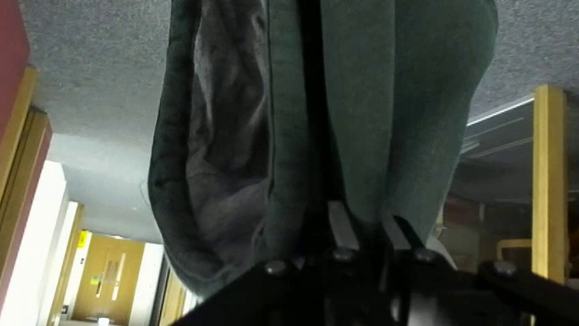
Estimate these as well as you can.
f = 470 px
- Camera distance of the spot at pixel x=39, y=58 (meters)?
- 2.90 m.
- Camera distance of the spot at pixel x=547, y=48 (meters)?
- 2.25 m.
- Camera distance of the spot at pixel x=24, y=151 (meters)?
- 3.60 m.
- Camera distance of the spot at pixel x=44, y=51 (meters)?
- 2.82 m.
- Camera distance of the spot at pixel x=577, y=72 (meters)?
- 2.41 m.
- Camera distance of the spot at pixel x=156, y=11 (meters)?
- 2.30 m.
